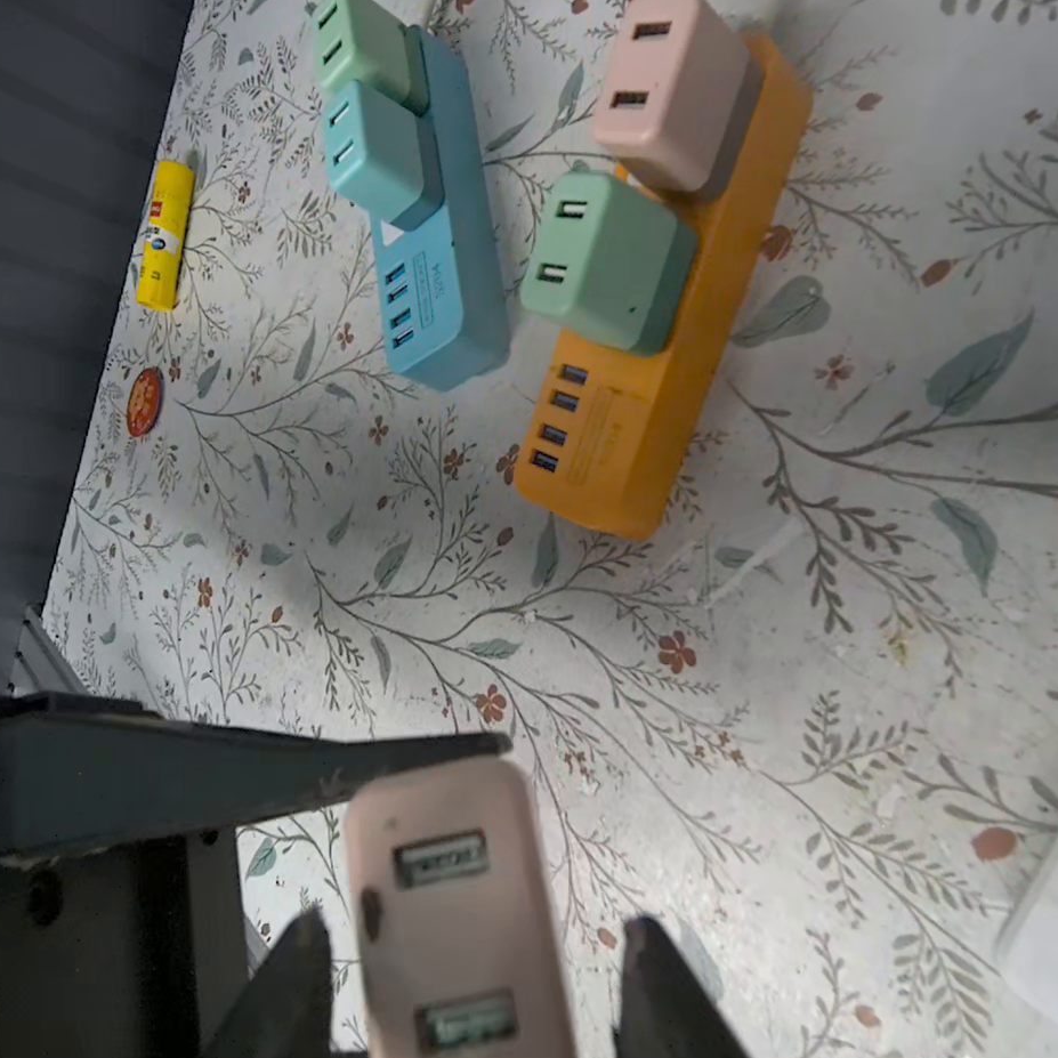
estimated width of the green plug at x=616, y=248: 5.0 centimeters.
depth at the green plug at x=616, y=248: 22.5 centimeters.
